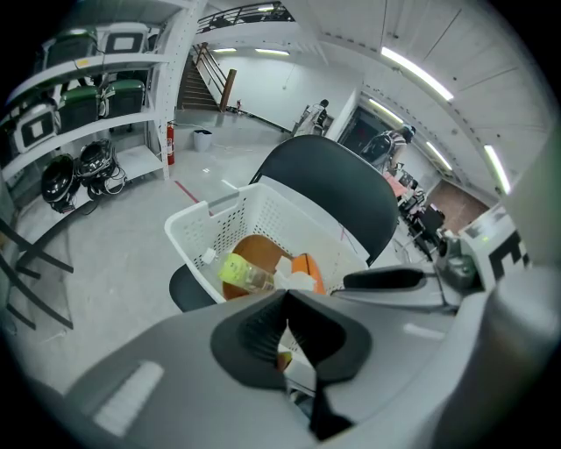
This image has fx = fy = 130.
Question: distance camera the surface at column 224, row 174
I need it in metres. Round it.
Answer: approximately 1.4 meters

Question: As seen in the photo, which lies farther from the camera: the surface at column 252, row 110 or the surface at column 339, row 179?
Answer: the surface at column 252, row 110

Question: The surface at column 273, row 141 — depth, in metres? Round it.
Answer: approximately 3.0 meters

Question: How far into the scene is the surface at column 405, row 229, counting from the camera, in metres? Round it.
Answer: approximately 3.1 meters

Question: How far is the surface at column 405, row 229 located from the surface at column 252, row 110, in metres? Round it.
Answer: approximately 6.1 meters

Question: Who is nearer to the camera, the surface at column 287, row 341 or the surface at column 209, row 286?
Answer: the surface at column 209, row 286

